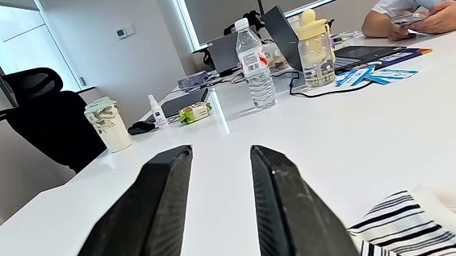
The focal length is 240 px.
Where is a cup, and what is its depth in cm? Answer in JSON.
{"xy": [108, 123], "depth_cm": 67.3}
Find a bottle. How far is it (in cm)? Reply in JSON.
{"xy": [256, 64], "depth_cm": 57.9}
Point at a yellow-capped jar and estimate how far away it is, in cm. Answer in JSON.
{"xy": [315, 51], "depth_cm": 61.1}
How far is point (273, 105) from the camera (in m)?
0.62
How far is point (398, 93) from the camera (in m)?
0.44
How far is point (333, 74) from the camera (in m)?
0.63
